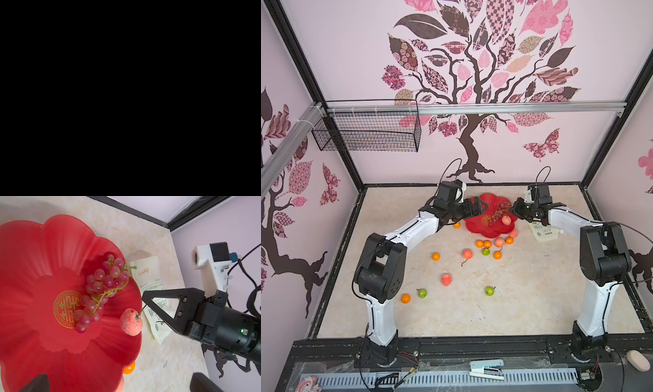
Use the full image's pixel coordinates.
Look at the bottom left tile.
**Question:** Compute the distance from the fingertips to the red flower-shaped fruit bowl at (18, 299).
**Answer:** Roughly 17.9 centimeters.

